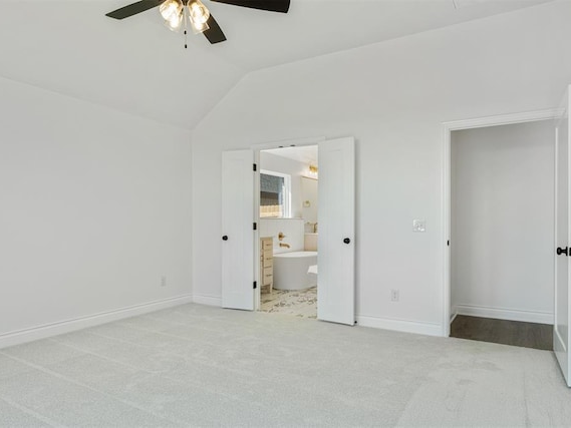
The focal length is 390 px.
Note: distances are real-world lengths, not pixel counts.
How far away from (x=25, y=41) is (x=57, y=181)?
1.30 meters

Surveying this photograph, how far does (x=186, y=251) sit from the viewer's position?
5.40m

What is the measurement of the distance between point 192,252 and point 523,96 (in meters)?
4.27

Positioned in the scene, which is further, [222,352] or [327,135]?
[327,135]

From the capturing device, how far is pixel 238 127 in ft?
16.8

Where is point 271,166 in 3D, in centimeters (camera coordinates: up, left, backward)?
(92, 27, -762)

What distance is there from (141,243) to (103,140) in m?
1.29

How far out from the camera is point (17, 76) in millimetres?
3534

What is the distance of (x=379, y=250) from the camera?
4129mm

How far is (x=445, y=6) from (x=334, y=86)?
53.5 inches

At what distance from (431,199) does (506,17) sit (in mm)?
1756

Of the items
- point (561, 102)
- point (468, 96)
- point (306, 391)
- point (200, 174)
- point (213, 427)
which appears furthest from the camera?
point (200, 174)

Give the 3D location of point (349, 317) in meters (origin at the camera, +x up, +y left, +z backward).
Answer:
(-1.11, -0.69, -4.17)

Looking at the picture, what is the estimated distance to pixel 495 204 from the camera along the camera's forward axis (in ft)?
15.4

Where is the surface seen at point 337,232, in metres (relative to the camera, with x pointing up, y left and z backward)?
(-0.20, -0.57, -4.29)

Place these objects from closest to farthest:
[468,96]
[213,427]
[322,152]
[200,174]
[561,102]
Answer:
[213,427] → [561,102] → [468,96] → [322,152] → [200,174]

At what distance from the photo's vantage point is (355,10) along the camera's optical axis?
3.47 meters

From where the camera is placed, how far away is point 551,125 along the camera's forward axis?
4.38 metres

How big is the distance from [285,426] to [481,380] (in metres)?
1.48

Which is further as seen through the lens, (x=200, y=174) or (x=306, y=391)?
(x=200, y=174)

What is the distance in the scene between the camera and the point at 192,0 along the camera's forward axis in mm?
2398

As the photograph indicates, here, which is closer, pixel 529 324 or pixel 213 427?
pixel 213 427

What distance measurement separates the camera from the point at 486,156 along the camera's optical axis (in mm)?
4732
